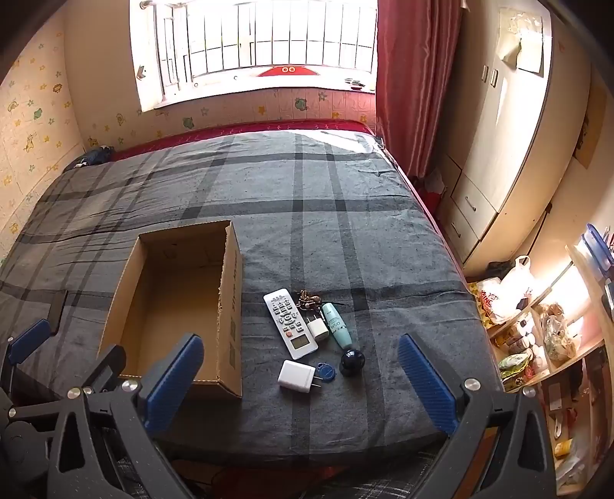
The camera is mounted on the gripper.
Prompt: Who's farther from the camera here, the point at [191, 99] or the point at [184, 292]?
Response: The point at [191, 99], it's more distant.

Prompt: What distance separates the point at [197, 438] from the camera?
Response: I'd estimate 27.4 cm.

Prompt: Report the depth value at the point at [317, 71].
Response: I'd say 140.1 cm.

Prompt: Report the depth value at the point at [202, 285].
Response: Around 46.4 cm.

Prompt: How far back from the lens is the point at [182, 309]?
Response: Roughly 42.4 cm from the viewpoint.

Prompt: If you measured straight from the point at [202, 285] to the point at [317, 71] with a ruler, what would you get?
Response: ~187.1 cm

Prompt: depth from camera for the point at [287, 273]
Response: 48.1 cm.

